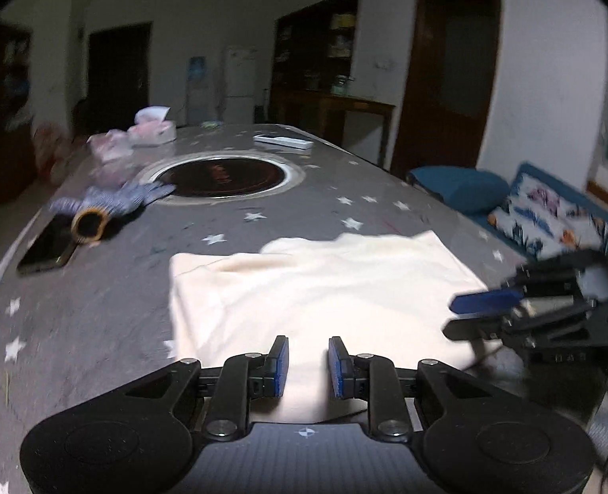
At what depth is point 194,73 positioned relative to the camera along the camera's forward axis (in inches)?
153.14

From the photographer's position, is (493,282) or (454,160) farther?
(454,160)

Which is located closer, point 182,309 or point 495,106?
point 182,309

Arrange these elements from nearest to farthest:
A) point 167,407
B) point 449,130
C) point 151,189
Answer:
1. point 167,407
2. point 151,189
3. point 449,130

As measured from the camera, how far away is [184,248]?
28.7 centimetres

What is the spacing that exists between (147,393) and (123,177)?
0.554 meters

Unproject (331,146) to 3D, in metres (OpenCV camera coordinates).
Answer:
(0.076, -0.285, 0.795)

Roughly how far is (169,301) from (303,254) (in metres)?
0.121

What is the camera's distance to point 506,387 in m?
0.163

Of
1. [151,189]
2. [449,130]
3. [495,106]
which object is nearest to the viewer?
[151,189]

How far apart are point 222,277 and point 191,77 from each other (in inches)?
193.38

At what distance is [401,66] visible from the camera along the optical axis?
2.182 meters

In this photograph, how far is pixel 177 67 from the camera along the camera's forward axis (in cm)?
372.2

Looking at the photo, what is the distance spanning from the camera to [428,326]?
0.194 meters

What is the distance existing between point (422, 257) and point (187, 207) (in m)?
0.298

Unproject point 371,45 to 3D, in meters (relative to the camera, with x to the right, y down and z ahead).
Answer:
(0.661, -2.061, 2.432)

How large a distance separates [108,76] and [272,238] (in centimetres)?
495.7

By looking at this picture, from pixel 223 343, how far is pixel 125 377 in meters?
0.074

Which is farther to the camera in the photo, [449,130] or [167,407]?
[449,130]

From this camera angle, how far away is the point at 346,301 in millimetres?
202

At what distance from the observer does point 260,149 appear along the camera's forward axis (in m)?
0.684

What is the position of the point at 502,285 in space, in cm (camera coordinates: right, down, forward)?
(15.4, 2.7, 19.1)

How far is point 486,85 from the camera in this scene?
5.168 ft
